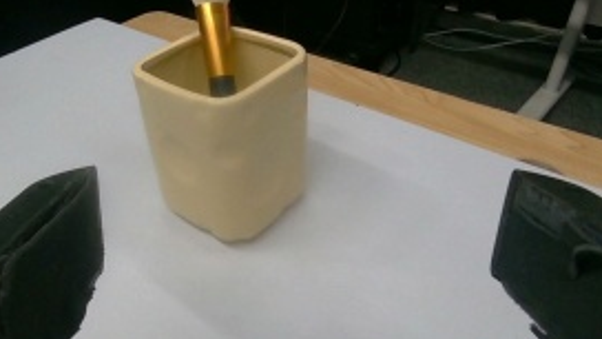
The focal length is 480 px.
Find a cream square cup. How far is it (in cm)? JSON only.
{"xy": [224, 140], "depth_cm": 25.4}
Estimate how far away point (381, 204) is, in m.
0.334
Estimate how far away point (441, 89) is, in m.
1.653
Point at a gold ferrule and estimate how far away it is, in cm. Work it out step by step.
Position in the image: (213, 12)
Edges: (211, 2), (220, 77)
Size in the image = √((220 - 211)² + (77 - 2)²) = 76 px
Real size ≈ 4.6 cm
Depth = focal length × real size / size in the image = 480 × 4.6 / 76 = 29.1 cm
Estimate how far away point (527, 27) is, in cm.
194.0
